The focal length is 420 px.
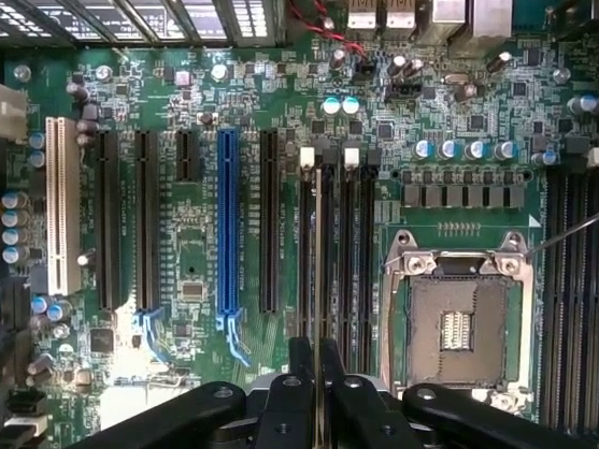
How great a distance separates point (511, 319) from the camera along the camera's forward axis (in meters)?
0.220

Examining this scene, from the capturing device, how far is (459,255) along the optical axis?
0.697ft

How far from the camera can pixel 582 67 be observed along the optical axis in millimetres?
215

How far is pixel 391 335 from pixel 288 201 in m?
0.084

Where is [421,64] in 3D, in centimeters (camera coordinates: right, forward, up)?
(5.7, 20.1, 7.5)

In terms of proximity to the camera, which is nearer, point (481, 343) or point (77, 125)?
point (77, 125)

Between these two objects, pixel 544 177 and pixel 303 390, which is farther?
pixel 544 177

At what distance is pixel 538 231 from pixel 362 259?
90 mm

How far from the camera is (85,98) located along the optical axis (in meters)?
0.207

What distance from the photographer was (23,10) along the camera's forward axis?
166 millimetres

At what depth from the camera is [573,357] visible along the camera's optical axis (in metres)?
0.219

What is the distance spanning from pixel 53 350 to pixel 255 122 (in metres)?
0.159

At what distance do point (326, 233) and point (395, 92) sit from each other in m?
0.075

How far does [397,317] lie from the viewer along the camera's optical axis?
0.217m

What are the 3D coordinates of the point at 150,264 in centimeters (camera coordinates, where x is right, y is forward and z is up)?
(-7.3, 20.5, -2.0)

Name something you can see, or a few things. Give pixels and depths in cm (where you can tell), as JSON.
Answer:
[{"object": "ram", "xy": [316, 264]}, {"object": "open processor socket", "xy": [458, 329], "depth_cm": 21.9}]

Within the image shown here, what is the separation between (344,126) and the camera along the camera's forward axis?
0.213m

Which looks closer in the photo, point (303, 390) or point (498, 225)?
point (303, 390)
